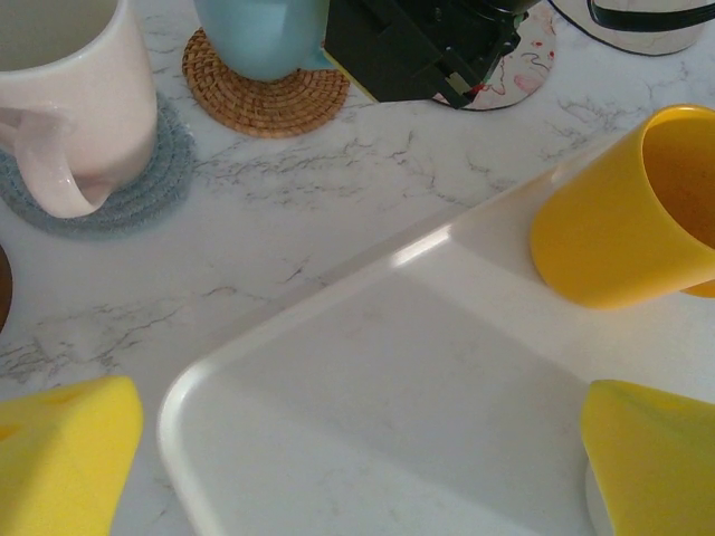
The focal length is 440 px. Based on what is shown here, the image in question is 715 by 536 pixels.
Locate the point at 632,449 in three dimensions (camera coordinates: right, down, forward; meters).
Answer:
(0.050, 0.033, 0.079)

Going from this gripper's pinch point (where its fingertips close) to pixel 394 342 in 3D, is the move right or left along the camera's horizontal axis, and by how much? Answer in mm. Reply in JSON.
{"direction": "right", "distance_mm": 21}

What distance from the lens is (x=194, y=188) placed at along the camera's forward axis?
0.255 m

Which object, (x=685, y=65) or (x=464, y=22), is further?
(x=685, y=65)

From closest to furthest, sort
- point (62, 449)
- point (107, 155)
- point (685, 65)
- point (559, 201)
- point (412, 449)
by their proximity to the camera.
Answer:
point (62, 449) → point (107, 155) → point (412, 449) → point (559, 201) → point (685, 65)

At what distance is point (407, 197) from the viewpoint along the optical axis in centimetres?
27.9

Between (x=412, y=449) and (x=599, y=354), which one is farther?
(x=599, y=354)

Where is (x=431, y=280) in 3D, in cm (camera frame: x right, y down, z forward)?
(4.5, 0.9, 25.9)

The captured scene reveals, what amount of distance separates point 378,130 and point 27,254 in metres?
0.215

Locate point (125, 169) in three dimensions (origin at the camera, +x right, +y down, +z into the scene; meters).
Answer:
(-0.116, -0.049, 0.219)

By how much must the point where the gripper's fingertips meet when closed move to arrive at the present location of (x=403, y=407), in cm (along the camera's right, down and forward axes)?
(2.4, 4.5, 13.6)

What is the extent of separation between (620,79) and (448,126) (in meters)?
0.169

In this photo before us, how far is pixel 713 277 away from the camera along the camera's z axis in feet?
0.648

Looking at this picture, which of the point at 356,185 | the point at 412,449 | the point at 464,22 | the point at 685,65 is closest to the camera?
the point at 464,22

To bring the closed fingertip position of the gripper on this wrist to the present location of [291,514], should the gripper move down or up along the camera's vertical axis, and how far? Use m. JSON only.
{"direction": "down", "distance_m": 0.087}

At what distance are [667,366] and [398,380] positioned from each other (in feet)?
0.572

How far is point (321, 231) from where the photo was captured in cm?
26.0

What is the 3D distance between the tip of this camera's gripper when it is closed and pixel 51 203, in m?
0.135

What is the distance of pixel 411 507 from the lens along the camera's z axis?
21.6cm

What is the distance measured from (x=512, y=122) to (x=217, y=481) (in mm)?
295

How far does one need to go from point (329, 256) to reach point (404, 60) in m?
0.124

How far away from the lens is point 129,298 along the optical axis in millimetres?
227

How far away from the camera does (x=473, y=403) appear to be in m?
0.239

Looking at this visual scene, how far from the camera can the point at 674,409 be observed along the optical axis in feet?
0.253

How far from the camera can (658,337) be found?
275mm

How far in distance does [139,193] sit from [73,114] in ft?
0.272

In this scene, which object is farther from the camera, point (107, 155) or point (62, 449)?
point (107, 155)
